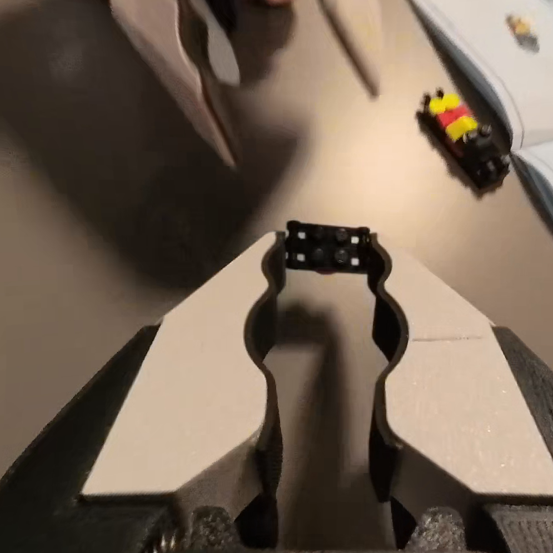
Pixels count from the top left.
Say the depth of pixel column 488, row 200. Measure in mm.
194 millimetres

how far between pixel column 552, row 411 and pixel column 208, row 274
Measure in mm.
127 millimetres

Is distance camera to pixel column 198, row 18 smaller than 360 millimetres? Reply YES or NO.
YES

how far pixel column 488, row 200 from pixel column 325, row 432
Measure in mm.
126 millimetres

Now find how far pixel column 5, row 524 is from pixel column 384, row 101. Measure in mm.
213 millimetres

